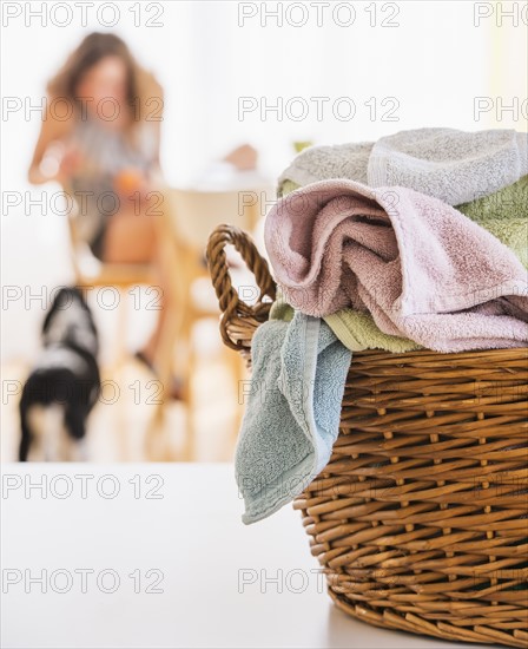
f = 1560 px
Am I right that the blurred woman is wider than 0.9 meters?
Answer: No.
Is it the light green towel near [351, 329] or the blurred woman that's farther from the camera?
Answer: blurred woman
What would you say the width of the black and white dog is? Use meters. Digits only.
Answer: 0.2
